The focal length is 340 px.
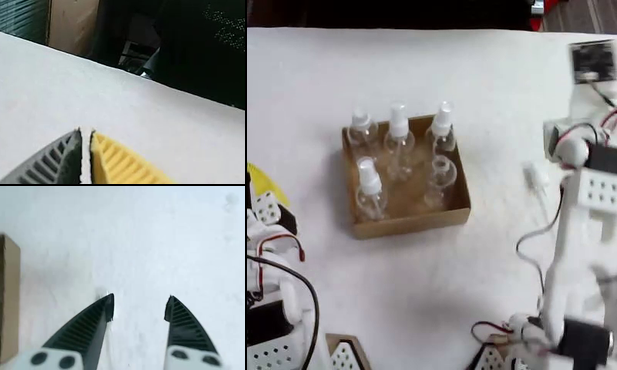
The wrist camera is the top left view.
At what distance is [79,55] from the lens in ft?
5.509

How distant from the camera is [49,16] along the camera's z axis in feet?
4.092

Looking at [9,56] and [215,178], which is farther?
[9,56]

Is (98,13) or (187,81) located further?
(98,13)

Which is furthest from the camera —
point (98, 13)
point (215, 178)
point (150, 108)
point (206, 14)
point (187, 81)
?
point (98, 13)

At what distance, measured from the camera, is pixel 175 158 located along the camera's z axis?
400 mm

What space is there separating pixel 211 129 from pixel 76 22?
1140 millimetres

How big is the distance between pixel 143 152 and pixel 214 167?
0.274 feet

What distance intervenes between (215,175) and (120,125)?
12.4cm

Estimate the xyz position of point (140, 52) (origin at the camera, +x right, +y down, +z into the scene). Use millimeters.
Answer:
(113, -243, 2101)

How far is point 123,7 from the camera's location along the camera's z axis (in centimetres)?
202.0

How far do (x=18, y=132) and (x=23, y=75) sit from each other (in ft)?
0.409

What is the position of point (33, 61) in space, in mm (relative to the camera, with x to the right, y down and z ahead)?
(-138, -48, 521)

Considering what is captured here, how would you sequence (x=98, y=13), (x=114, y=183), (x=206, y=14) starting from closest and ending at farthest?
(x=114, y=183) < (x=206, y=14) < (x=98, y=13)

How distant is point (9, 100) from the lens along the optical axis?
423 mm

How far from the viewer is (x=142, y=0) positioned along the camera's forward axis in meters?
1.958

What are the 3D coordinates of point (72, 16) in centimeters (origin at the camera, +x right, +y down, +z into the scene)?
(-21.2, -32.4, 142.4)

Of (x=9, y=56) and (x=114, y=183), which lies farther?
(x=9, y=56)

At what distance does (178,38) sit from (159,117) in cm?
26.1

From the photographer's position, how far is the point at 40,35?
128.5 centimetres

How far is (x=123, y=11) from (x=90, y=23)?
42.5cm

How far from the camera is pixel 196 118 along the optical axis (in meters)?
0.479

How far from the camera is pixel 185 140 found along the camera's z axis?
0.431 m
